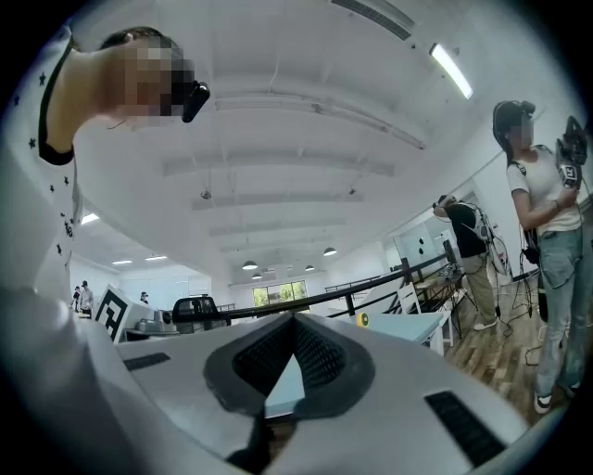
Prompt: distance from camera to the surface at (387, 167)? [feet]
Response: about 10.5 feet

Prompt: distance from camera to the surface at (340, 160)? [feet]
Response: about 9.6 feet

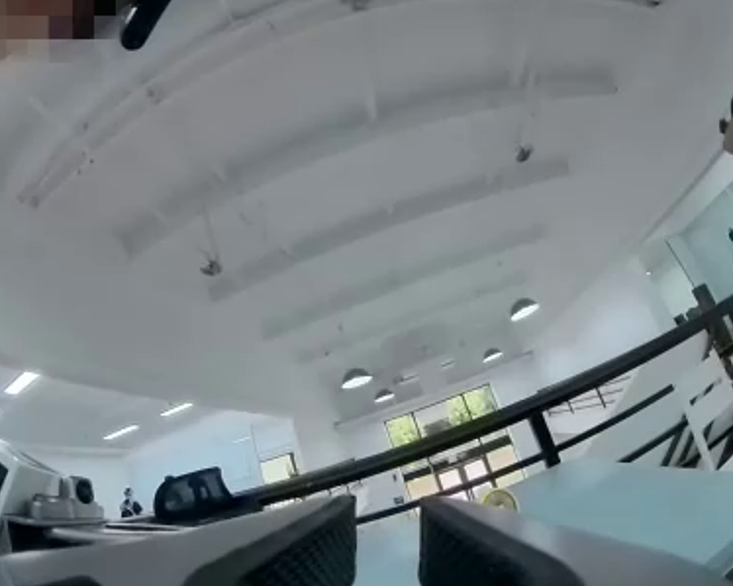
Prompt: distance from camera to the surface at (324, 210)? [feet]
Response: about 11.1 feet

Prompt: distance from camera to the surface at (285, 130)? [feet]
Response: about 7.9 feet

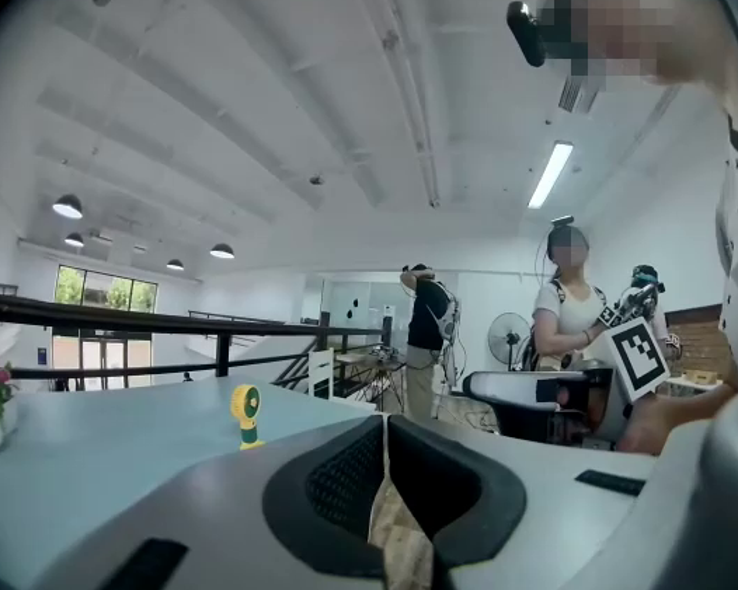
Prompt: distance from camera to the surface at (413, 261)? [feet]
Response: about 12.7 feet

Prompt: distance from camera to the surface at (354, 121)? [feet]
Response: about 7.7 feet

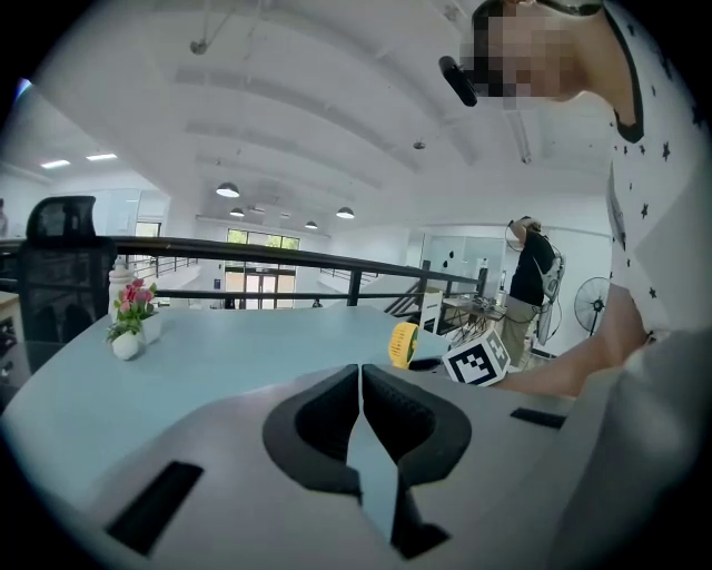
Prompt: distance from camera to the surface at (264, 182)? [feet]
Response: about 13.9 feet

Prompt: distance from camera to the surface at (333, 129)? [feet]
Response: about 8.7 feet

